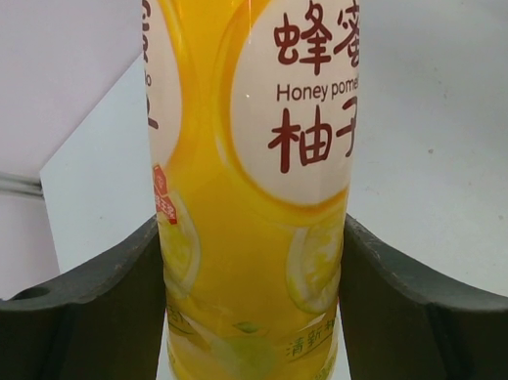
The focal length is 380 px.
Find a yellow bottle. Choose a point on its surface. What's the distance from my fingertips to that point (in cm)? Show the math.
Where the fingertips would meet: pixel (256, 220), depth: about 14.9 cm
Yellow bottle: pixel (252, 18), depth: about 7.8 cm
Forward = object depth - fingertip depth = 7.8 - 14.9 = -7.1 cm
Right of the fingertips: about 0.0 cm
Down from the fingertips: about -5.0 cm
Total distance = sqrt(forward^2 + right^2 + down^2) = sqrt((-7.1)^2 + 0.0^2 + (-5.0)^2) = 8.7 cm
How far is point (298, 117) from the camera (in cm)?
8.6
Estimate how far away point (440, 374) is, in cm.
6.3
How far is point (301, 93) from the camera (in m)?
0.085
